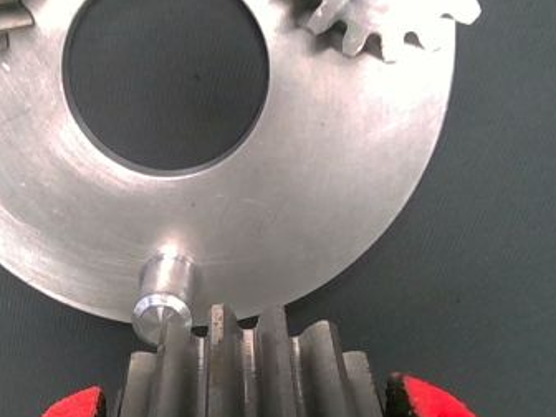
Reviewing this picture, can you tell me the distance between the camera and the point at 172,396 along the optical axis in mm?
80

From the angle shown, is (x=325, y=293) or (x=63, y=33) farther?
(x=325, y=293)

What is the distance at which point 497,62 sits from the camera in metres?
0.161

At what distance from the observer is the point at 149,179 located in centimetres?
15.9

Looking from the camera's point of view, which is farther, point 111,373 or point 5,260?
point 111,373

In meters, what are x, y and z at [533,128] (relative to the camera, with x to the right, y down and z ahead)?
(0.062, -0.019, 0.166)

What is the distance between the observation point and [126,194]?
0.159m

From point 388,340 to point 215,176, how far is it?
70mm

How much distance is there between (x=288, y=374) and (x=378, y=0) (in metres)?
0.074

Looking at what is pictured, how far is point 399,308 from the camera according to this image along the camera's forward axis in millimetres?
183

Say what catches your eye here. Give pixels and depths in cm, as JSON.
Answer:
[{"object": "silver disc", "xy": [315, 237], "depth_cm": 16.8}]

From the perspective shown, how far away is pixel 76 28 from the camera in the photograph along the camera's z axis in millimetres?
150

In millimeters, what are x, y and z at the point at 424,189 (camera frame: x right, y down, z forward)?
(37, -5, 170)

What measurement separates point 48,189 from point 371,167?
81mm

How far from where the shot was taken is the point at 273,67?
152 mm

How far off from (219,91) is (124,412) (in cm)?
9.4

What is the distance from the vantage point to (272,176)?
0.161 m
